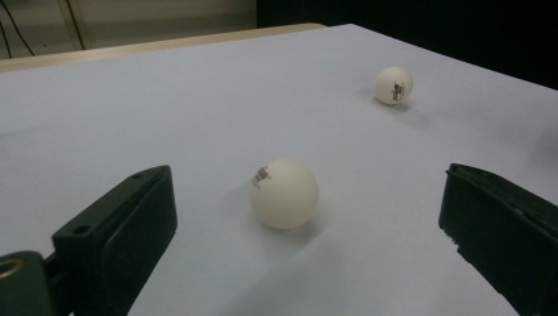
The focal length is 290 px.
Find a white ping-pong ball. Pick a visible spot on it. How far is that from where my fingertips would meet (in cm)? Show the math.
Where the fingertips would meet: at (303, 177), depth ~ 11.4 cm
White ping-pong ball: at (286, 194), depth ~ 15.0 cm
Forward = object depth - fingertip depth = 15.0 - 11.4 = 3.6 cm
Right of the fingertips ~ -0.6 cm
Down from the fingertips ~ 1.1 cm
Total distance = sqrt(forward**2 + right**2 + down**2) = sqrt(3.6**2 + (-0.6)**2 + 1.1**2) = 3.8 cm
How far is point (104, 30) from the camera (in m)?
1.260
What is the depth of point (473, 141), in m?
0.273
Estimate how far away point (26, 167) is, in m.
0.191
